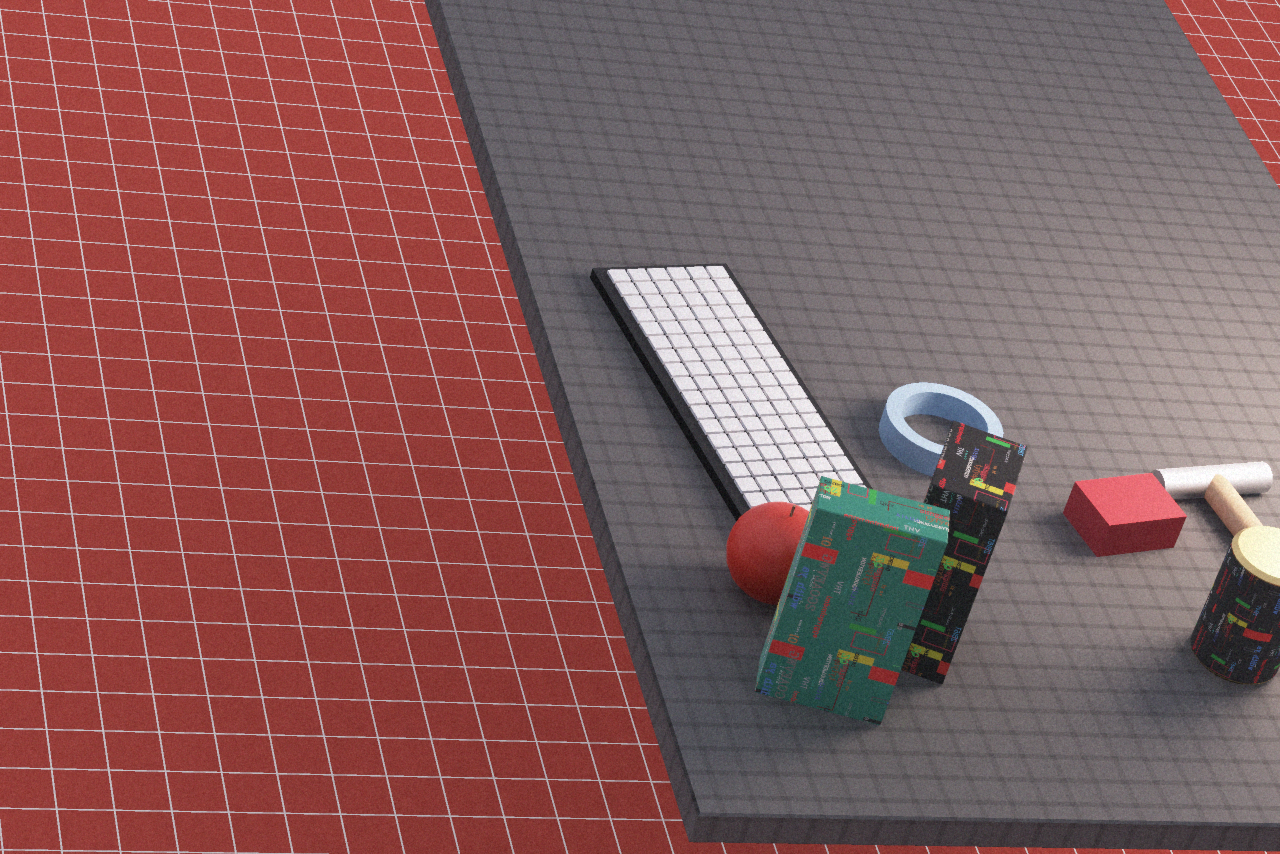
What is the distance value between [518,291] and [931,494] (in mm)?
559

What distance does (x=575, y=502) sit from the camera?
4157mm

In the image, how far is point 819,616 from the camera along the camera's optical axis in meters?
2.623

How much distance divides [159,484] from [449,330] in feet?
1.696

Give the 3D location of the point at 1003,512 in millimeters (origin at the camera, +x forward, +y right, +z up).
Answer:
(2633, 270, -64)

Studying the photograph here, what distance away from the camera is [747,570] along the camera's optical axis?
2.725 m

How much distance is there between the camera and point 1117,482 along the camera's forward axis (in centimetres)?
294.6

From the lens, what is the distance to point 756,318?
304.6 centimetres

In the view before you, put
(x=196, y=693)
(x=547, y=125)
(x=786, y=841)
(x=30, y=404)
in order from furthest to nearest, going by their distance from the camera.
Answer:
1. (x=30, y=404)
2. (x=196, y=693)
3. (x=547, y=125)
4. (x=786, y=841)

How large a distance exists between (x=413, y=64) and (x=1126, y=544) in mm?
2145

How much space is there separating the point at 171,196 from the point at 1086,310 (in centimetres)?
160.9

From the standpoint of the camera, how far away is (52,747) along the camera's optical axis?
11.887ft

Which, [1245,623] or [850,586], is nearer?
[850,586]

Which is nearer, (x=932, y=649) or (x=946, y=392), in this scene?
(x=932, y=649)

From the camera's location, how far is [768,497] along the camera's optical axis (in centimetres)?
284.5

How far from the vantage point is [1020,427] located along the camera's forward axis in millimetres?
3039

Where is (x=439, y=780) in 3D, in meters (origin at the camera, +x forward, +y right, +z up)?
(3.720, -0.211, -0.372)
